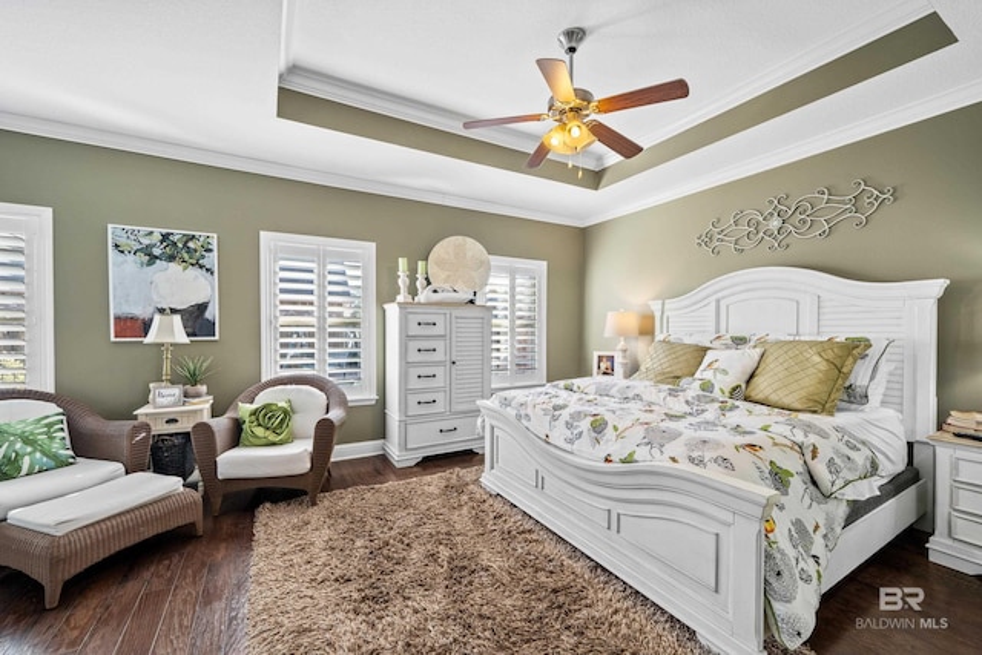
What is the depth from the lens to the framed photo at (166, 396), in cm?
308.4
